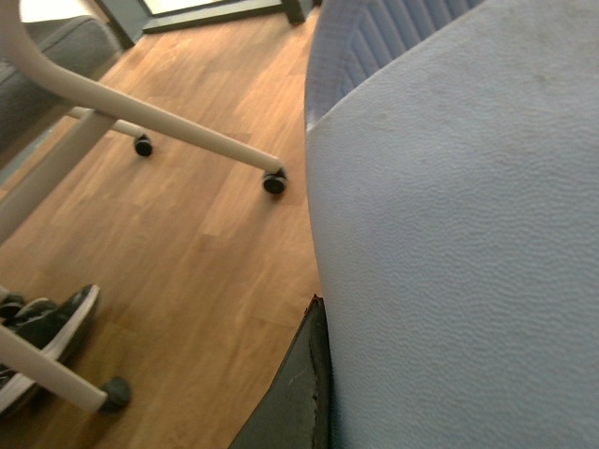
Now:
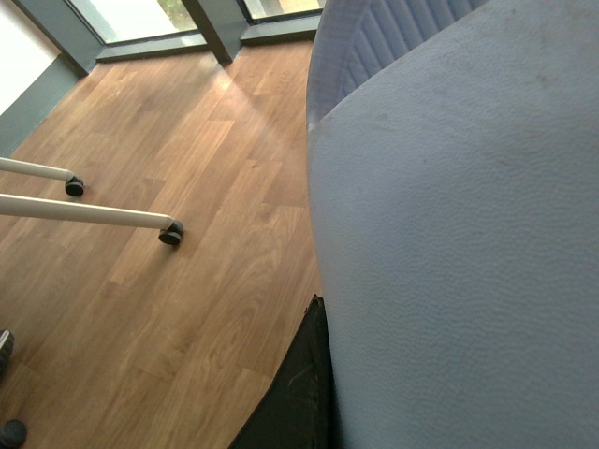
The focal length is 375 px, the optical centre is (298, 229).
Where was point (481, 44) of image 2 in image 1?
moved
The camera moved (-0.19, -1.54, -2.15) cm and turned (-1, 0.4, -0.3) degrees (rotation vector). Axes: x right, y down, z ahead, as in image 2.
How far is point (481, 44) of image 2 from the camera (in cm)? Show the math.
Match in image 1: it moved, so can't triangulate
Depth by eye ≈ 6.3 cm
